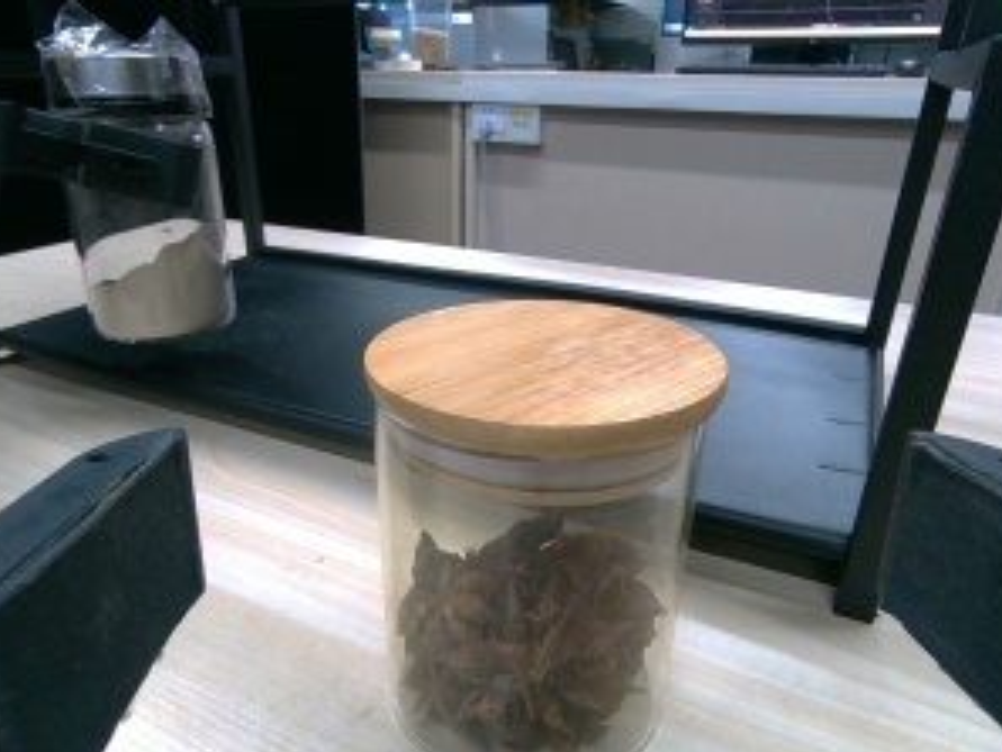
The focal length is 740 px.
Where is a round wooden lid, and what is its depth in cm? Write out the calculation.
Pixel: (517, 379)
Opposite edges: (369, 379), (727, 379)
Size in the image = 727 - 369 = 358 px
Physical size: about 6.1 cm
Depth = focal length * physical size / size in the image = 740 * 6.1 / 358 = 12.6 cm
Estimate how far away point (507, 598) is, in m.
0.128
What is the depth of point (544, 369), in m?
0.130
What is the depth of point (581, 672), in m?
0.136
